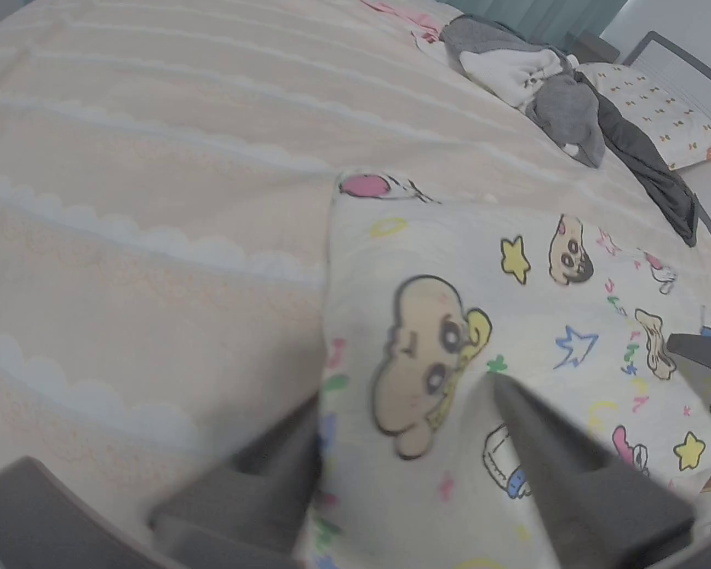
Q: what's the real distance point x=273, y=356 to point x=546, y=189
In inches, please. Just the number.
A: 10.9
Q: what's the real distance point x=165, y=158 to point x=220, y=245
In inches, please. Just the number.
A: 3.0
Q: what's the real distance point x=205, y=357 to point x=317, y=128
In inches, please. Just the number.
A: 6.5
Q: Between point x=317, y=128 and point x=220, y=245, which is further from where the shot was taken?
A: point x=317, y=128
